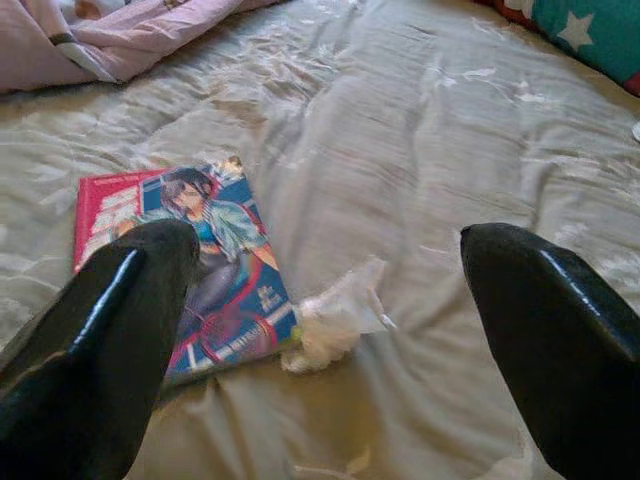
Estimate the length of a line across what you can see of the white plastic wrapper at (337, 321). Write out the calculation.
Actual span ≈ 4.6 cm
Edge pixels: (321, 293), (352, 348)
Apparent span = √((352 − 321)² + (348 − 293)²) = 63 px
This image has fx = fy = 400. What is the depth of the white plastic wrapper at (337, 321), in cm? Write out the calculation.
Depth = focal length × actual span ÷ apparent span = 400 × 4.6 ÷ 63 = 29.2 cm
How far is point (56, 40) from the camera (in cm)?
43.3
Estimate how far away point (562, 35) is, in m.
0.708
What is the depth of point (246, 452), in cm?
24.7
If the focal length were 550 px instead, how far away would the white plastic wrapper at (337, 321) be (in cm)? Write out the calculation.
Depth = focal length × actual span ÷ apparent span = 550 × 4.6 ÷ 63 = 40.2 cm
